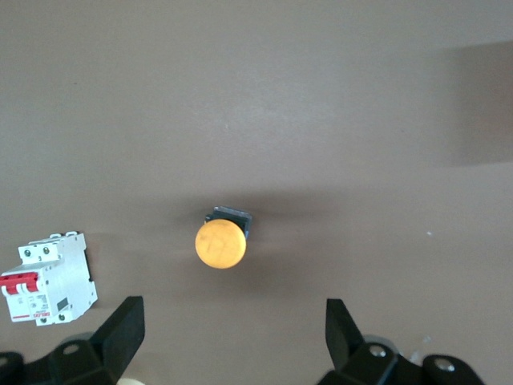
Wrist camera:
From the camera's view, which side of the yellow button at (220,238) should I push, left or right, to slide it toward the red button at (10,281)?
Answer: Right.
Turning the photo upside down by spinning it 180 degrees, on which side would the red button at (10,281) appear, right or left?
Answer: Right.
